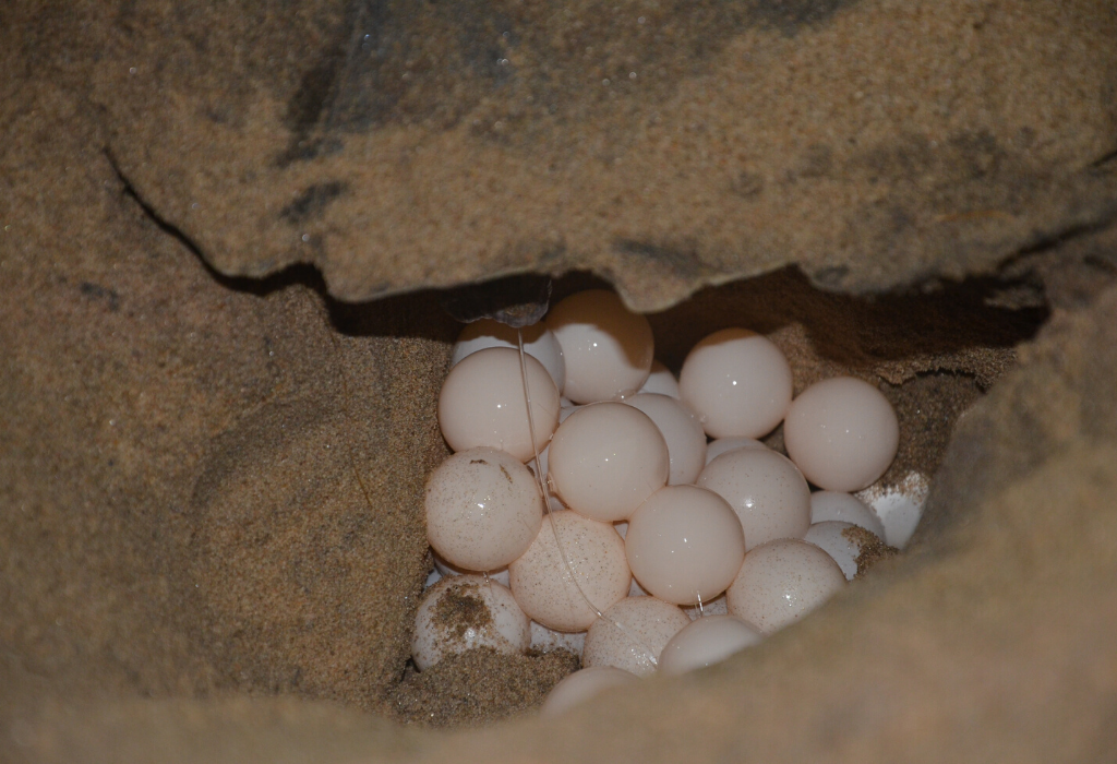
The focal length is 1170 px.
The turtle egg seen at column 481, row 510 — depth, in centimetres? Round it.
42cm
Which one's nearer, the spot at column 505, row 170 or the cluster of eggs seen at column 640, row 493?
the spot at column 505, row 170
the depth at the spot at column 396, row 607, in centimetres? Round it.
42cm
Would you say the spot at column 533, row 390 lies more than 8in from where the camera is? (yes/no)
yes
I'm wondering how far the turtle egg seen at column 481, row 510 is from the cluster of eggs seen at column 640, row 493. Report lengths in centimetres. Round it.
6cm
